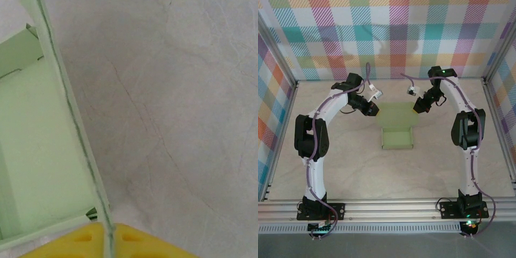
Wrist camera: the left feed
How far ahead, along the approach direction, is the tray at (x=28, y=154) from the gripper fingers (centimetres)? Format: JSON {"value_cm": 14.1}
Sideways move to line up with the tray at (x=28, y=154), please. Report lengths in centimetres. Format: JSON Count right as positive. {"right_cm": -6.7}
